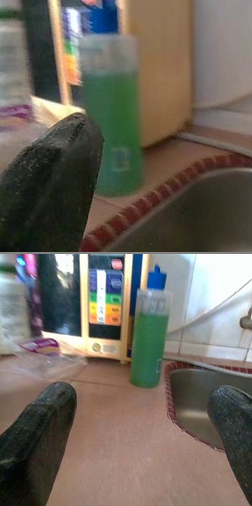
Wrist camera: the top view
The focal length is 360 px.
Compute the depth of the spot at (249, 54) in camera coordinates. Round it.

49 centimetres

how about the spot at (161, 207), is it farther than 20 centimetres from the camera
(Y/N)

Y

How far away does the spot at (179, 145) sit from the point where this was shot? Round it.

51 centimetres

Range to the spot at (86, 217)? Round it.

9 centimetres

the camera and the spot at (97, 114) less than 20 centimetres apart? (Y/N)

N

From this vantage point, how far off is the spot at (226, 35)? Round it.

51 centimetres

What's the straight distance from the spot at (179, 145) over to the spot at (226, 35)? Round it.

18 centimetres

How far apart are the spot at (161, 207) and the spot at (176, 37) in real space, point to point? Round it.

23 centimetres

